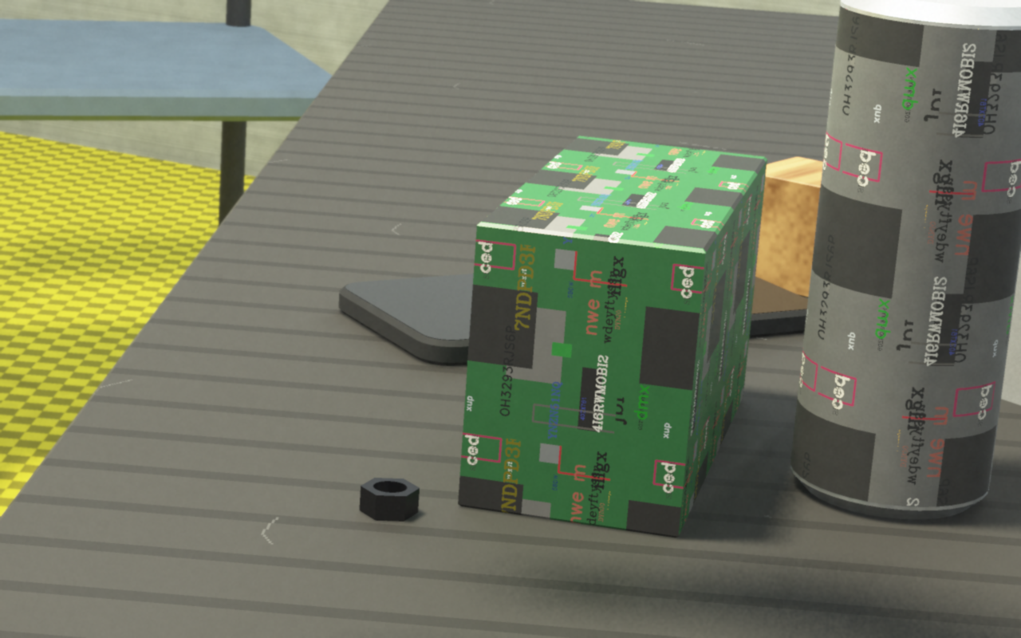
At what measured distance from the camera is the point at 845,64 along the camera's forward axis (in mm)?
584

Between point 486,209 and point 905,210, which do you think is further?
point 486,209

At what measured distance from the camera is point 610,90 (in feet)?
3.952

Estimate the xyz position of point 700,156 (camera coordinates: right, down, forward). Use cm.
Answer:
(5.5, -4.7, 66.7)

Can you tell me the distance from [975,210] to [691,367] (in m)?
0.083

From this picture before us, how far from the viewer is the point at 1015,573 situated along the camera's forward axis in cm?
56.9

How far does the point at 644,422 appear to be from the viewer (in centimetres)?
57.0

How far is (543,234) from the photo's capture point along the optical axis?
22.20 inches

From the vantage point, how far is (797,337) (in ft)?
2.510

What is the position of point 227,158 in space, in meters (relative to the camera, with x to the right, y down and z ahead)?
(-0.319, -0.181, 2.605)

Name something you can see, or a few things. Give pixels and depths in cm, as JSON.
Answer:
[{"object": "nut", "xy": [389, 499], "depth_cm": 57.2}]

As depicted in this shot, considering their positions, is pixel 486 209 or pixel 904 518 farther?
pixel 486 209

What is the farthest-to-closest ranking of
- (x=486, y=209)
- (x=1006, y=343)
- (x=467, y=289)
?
1. (x=486, y=209)
2. (x=467, y=289)
3. (x=1006, y=343)

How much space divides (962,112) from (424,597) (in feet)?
0.586

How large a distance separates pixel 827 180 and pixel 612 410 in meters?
0.085

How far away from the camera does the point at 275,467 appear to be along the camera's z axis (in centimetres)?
60.6

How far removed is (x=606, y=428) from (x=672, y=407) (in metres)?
0.018

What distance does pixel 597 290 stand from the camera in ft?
1.852
